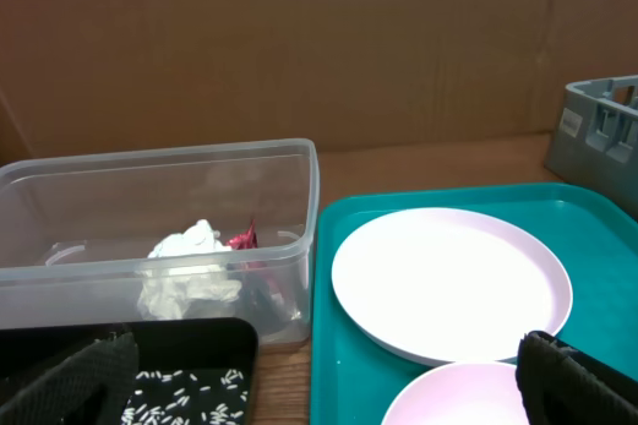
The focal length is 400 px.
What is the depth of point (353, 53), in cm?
55.1
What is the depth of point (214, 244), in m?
0.34
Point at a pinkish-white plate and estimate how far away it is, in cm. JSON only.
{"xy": [452, 283], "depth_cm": 33.7}
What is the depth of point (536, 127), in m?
0.61
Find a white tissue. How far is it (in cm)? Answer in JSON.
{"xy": [176, 285], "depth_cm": 25.2}
